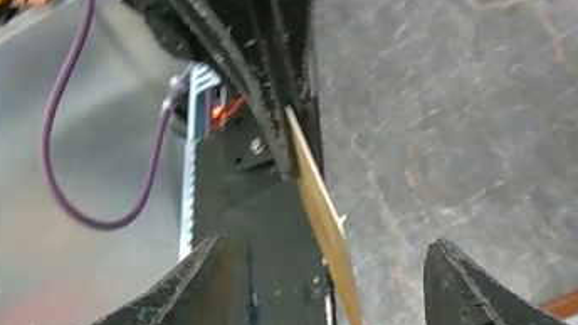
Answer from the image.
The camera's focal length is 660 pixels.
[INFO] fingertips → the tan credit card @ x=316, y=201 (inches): 2.1
